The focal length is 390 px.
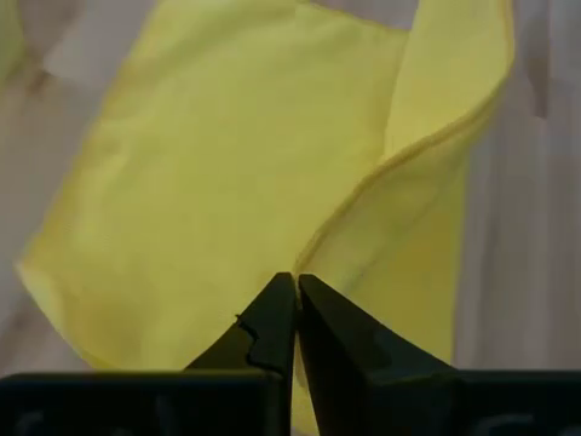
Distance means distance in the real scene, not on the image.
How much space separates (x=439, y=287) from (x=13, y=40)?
1.032 feet

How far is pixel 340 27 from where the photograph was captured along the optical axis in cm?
30.9

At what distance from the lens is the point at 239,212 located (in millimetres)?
231

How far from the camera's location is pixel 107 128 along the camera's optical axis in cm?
23.5

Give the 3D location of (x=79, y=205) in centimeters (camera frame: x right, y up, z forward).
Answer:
(-12.0, 0.7, 21.3)

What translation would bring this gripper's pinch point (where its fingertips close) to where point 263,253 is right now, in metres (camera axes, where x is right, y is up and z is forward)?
(-0.017, 0.000, 0.114)

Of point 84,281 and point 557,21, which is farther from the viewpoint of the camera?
point 557,21

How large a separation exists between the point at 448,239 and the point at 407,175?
0.253ft

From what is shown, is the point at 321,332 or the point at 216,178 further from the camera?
the point at 216,178

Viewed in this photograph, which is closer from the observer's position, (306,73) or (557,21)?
(306,73)

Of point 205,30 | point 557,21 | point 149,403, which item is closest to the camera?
point 149,403

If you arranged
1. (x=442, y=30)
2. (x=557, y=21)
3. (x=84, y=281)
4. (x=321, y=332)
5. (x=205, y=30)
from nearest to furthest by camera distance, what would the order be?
(x=321, y=332) < (x=84, y=281) < (x=442, y=30) < (x=205, y=30) < (x=557, y=21)

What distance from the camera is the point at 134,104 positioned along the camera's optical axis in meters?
0.246

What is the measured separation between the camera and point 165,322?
198 mm

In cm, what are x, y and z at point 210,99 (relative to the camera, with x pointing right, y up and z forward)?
(-5.4, 7.9, 25.9)

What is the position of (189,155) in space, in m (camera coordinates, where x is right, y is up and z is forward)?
(-0.063, 0.039, 0.240)

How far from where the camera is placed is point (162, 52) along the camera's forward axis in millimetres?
266

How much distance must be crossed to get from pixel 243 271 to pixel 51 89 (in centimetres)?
17.0

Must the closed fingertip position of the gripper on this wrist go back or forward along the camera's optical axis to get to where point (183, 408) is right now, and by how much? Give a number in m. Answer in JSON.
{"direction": "back", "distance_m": 0.075}

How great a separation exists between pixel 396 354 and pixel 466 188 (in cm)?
23.4

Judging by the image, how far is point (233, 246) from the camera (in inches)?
8.74

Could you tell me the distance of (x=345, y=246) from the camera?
0.180m

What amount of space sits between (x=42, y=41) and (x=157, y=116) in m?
0.098

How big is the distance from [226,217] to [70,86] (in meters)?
0.134

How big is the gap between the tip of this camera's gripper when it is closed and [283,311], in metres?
0.030

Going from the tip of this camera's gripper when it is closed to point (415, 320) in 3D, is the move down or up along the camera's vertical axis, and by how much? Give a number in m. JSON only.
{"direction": "down", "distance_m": 0.037}

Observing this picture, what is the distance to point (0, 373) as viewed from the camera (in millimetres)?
173
